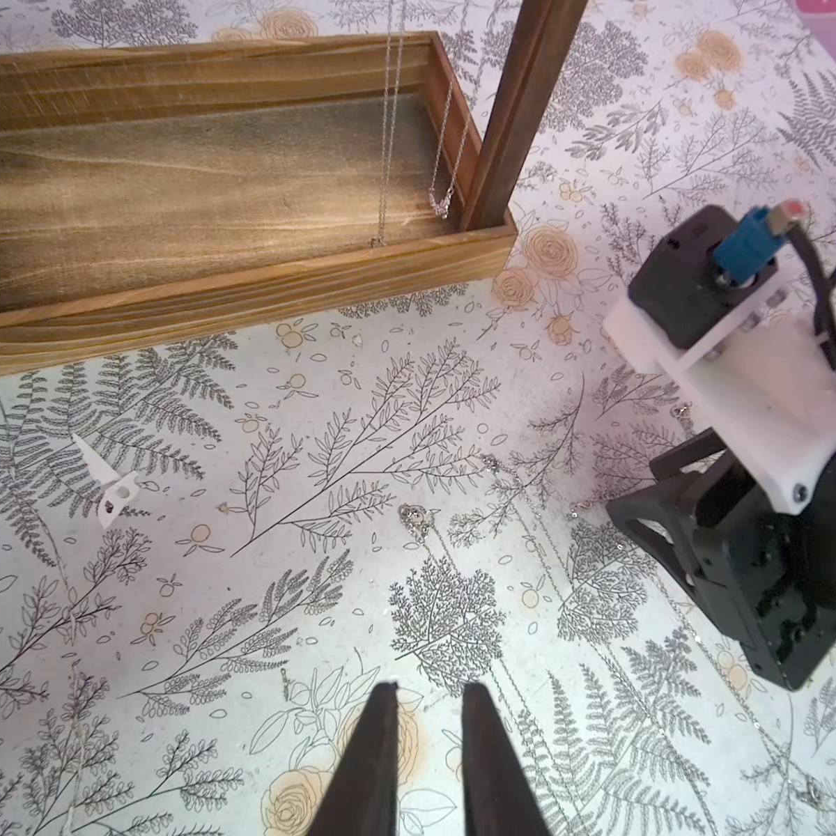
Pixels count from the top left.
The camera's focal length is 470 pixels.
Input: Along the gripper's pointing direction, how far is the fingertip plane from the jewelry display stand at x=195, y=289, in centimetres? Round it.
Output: ~17 centimetres
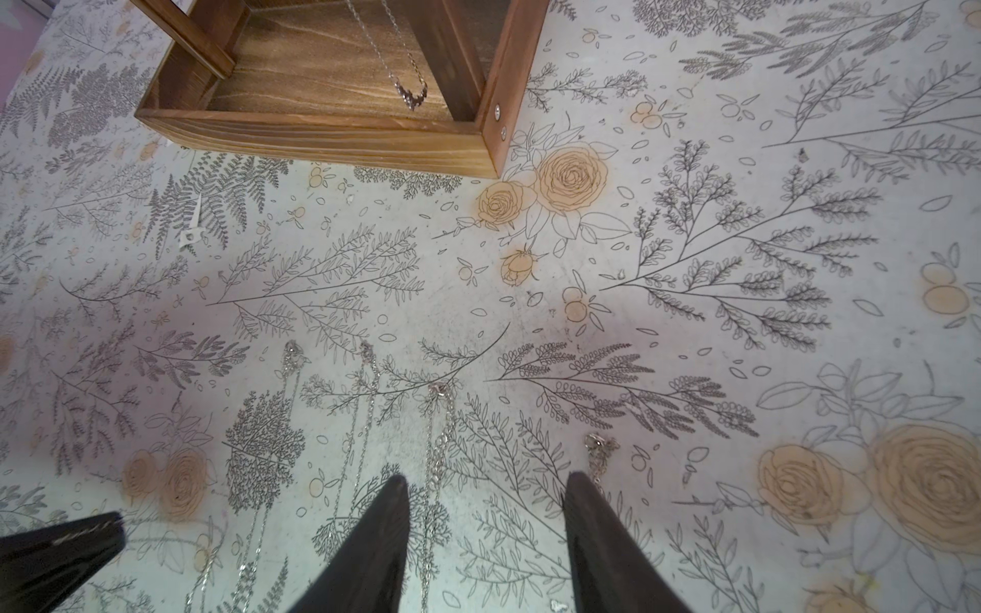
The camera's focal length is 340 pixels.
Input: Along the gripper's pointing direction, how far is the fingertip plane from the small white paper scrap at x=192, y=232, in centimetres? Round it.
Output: ~18 centimetres
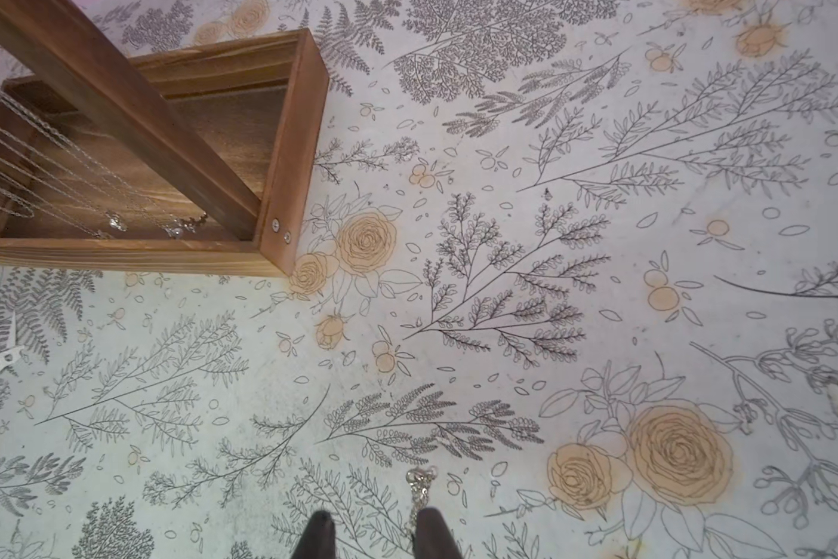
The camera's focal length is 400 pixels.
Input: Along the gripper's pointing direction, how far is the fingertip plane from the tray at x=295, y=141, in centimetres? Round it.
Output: ~20 centimetres
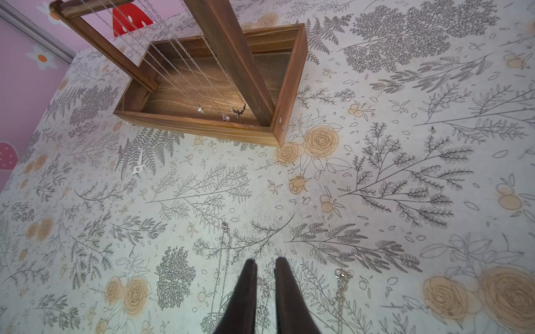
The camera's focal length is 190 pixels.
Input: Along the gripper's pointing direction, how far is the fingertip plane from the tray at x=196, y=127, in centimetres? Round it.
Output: ~18 centimetres
